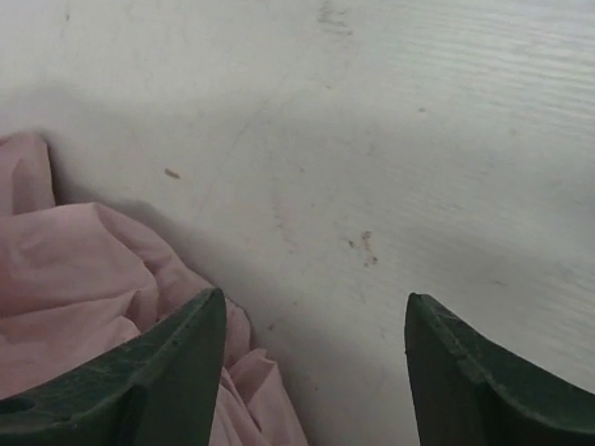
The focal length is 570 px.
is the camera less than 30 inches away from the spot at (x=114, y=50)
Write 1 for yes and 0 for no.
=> 1
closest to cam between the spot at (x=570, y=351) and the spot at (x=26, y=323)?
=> Checking the spot at (x=570, y=351) against the spot at (x=26, y=323), the one with less depth is the spot at (x=570, y=351).
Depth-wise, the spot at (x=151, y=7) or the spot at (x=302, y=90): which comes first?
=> In this photo, of the spot at (x=151, y=7) and the spot at (x=302, y=90), the one closer to the camera is the spot at (x=302, y=90).
